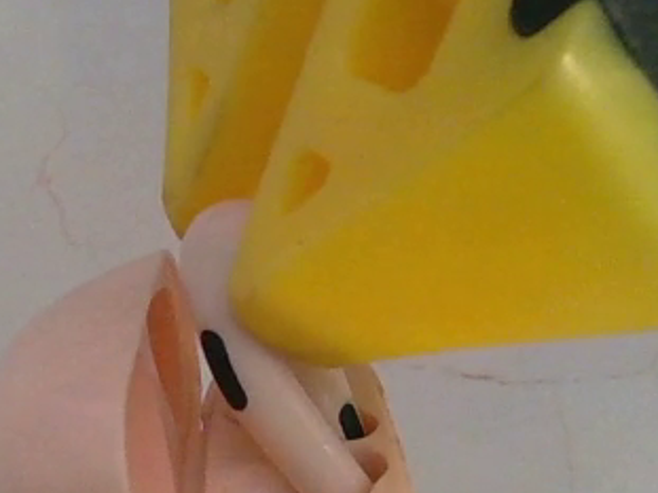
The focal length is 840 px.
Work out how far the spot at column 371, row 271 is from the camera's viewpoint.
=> Roughly 63 mm
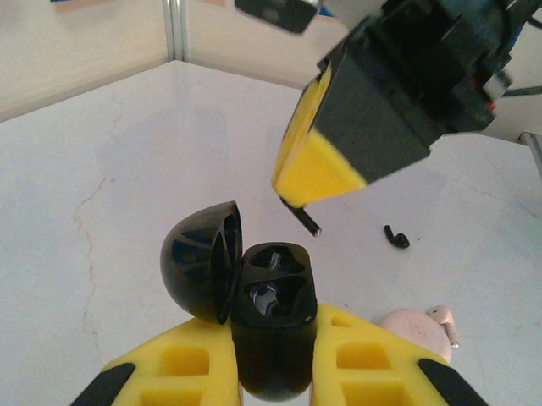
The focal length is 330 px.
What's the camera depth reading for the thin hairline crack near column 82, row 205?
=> Roughly 337 mm
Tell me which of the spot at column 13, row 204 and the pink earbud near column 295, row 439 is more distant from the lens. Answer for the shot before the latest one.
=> The spot at column 13, row 204
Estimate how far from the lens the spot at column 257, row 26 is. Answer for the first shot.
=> Roughly 76 mm
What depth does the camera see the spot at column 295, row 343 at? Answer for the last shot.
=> Roughly 68 mm
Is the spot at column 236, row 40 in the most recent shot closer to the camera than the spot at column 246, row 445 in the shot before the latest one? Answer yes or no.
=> No
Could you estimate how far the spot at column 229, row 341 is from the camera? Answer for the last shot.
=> Roughly 68 mm
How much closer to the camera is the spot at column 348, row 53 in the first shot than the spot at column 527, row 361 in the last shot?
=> 182 mm
